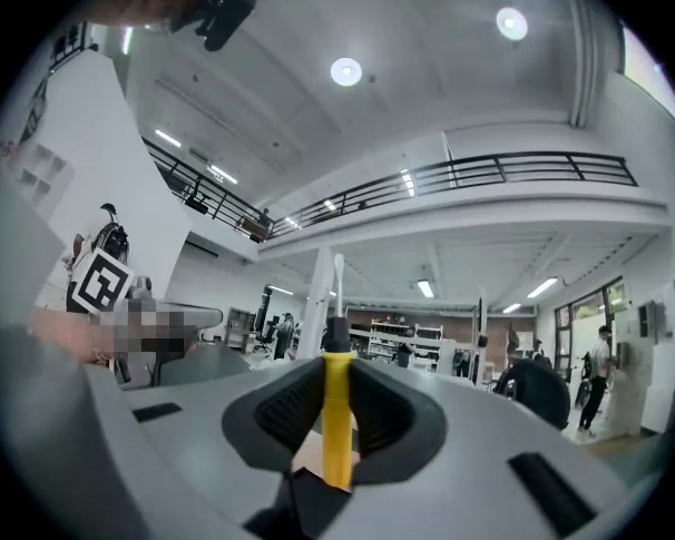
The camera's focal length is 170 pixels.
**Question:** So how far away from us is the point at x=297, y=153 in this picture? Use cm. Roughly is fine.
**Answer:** 502 cm

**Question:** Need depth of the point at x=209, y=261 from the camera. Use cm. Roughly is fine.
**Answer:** 416 cm

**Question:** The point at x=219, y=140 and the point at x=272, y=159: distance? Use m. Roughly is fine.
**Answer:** 2.11 m

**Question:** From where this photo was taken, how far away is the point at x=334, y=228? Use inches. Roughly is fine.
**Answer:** 105 in

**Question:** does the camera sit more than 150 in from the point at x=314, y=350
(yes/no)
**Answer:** no

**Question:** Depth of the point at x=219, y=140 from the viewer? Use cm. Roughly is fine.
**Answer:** 451 cm

